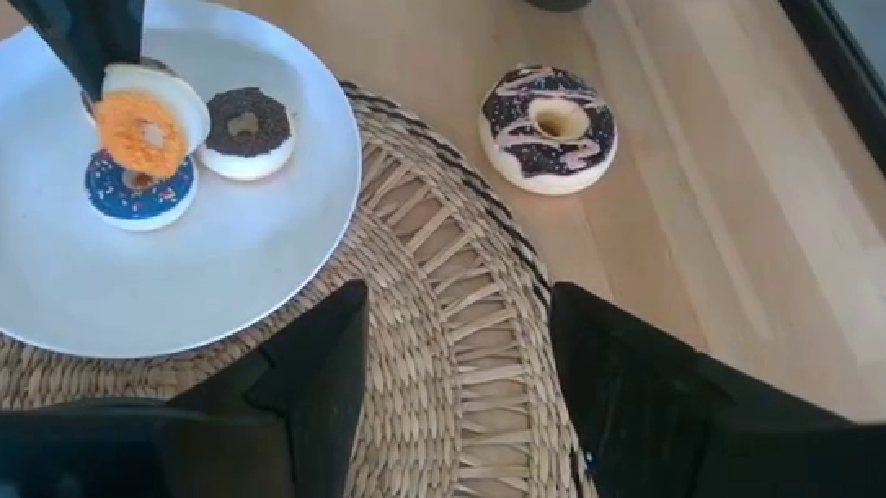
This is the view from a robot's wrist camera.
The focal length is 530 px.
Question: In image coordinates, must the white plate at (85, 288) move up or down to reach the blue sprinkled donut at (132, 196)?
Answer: Up

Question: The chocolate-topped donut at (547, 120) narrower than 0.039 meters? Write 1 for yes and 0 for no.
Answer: 0

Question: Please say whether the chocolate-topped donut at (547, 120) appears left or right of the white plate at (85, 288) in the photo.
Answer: Right

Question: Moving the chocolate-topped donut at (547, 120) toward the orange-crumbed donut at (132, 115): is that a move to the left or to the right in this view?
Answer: Left

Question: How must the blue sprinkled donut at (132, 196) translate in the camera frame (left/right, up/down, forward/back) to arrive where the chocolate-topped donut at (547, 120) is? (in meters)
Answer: 0.206 meters to the right, 0.049 meters up, 0.071 meters forward

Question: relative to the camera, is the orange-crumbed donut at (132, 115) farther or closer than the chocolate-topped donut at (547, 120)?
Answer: Closer

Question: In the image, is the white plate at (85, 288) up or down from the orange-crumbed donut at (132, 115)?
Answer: Down

